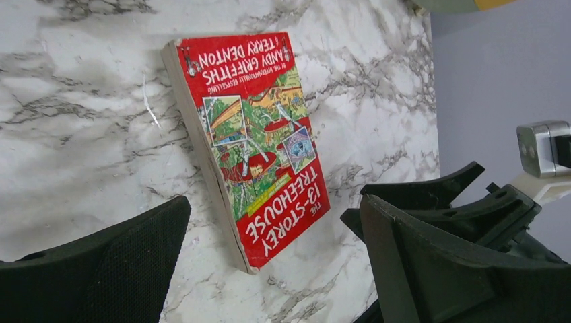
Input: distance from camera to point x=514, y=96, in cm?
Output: 54.8 cm
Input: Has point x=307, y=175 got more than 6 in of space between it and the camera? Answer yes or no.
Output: Yes
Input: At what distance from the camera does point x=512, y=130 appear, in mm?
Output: 560 mm
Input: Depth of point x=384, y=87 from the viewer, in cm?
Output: 45.8 cm
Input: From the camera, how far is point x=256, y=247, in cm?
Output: 25.7 cm
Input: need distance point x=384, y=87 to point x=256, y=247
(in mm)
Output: 332 mm
